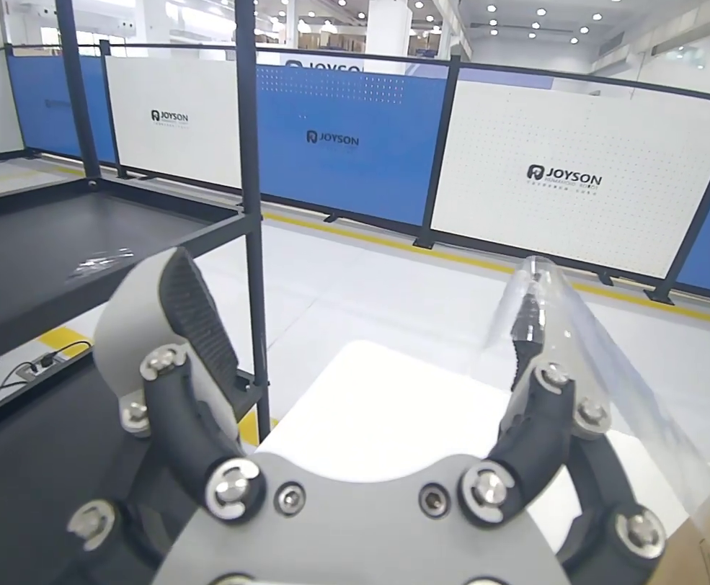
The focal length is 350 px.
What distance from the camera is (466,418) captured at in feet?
1.320

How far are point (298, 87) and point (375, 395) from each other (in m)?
2.316

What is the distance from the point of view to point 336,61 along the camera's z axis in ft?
6.639

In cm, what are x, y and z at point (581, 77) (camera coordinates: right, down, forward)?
(121.7, -115.1, 166.5)

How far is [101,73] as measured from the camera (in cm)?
237.8

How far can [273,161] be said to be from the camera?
8.125 feet

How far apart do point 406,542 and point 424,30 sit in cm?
657.5

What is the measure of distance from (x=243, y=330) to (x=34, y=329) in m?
1.221

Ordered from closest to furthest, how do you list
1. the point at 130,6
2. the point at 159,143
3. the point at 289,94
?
the point at 289,94 < the point at 159,143 < the point at 130,6

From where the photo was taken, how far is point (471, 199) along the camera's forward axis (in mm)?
2148

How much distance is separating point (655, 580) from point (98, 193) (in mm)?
797

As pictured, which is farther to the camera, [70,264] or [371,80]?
[371,80]

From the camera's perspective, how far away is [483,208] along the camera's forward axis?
2153 millimetres

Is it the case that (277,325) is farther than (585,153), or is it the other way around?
(585,153)

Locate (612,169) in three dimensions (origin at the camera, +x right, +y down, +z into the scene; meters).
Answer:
(1.449, -0.685, 1.802)

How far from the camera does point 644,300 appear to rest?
77.40 inches

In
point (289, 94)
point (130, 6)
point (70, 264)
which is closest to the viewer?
point (70, 264)

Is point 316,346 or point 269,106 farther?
point 269,106

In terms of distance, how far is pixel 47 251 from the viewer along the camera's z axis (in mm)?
374

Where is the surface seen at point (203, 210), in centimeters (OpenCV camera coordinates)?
(-23.3, -12.7, 52.0)

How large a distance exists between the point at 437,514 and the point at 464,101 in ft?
7.354

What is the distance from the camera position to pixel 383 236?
2.506m

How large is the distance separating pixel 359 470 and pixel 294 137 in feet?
7.837
